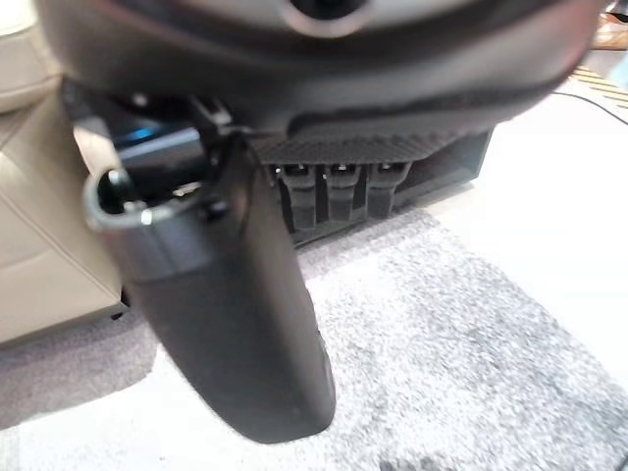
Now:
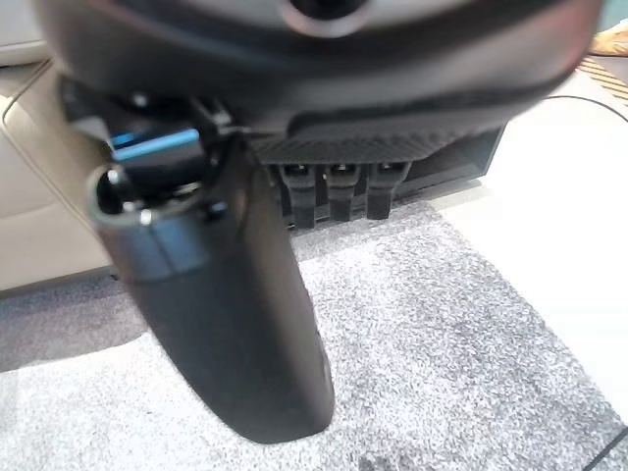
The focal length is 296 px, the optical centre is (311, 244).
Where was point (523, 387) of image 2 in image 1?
[545, 390]
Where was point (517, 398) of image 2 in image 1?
[540, 403]
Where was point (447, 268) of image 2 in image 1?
[453, 275]
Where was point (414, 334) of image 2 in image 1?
[428, 346]
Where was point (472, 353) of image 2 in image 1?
[489, 361]
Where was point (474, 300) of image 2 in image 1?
[484, 305]
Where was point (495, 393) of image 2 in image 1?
[517, 400]
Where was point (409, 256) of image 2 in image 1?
[413, 266]
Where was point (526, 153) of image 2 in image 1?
[513, 152]
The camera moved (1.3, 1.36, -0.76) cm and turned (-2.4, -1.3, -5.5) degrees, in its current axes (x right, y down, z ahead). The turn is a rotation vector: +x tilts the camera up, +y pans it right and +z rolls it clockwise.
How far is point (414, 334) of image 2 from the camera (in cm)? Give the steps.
Same point in image 1: (428, 346)
Lens distortion: small
With the camera's turn undone = (428, 346) rotated by (2.4, 1.3, 5.5) degrees = (424, 344)
Parallax in x = 424 − 414 = 10 px
Pixels from centre = 424 − 311 = 113 px
Depth = (focal length × move right − pixels from centre × move ahead) ÷ parallax = (296 × 1.3 − 113 × (-0.76)) ÷ 10 = (384.8 − (-85.88)) ÷ 10 = 470.68 ÷ 10 = 47.1 cm
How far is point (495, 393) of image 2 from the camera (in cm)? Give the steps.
Same point in image 1: (517, 400)
Lens distortion: small
With the camera's turn undone = (517, 400) rotated by (2.4, 1.3, 5.5) degrees = (507, 406)
Parallax in y = 406 − 393 = 13 px
Pixels from centre = 406 − 244 = 162 px
Depth = (focal length × move down − pixels from centre × move ahead) ÷ parallax = (296 × 1.36 − 162 × (-0.76)) ÷ 13 = (402.56 − (-123.12)) ÷ 13 = 525.68 ÷ 13 = 40.4 cm
